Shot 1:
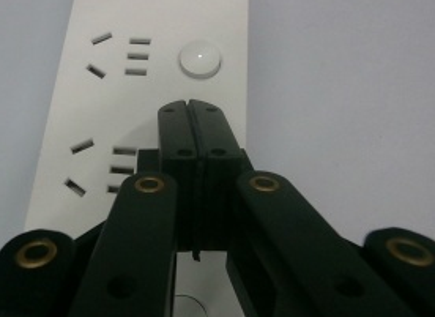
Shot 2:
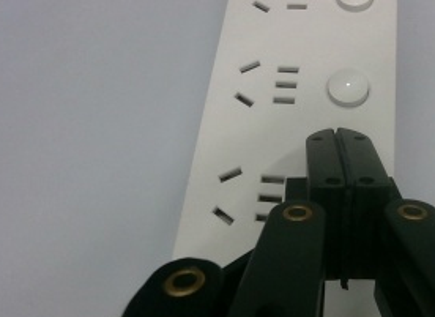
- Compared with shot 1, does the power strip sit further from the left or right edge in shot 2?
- left
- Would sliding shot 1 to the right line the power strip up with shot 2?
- yes
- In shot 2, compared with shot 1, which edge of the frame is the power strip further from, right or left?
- left
